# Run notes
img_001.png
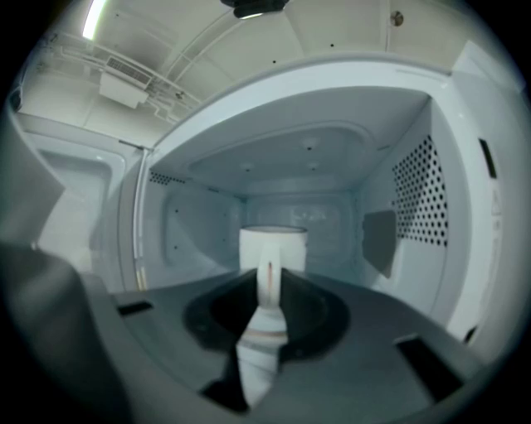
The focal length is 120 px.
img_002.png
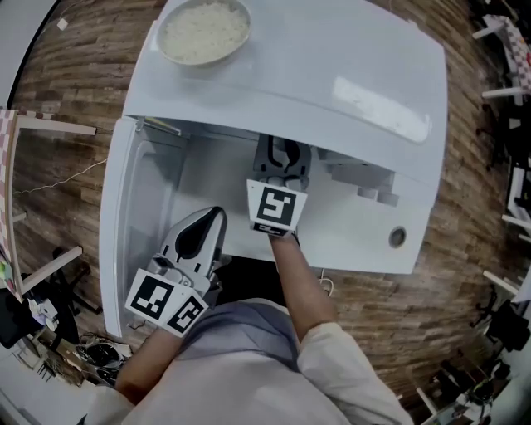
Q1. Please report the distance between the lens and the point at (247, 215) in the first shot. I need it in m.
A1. 0.355 meters

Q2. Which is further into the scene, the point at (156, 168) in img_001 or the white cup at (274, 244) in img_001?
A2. The point at (156, 168) in img_001

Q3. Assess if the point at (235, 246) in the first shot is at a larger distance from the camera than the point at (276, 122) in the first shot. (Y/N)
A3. Y

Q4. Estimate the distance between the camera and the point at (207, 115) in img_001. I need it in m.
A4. 0.078 meters

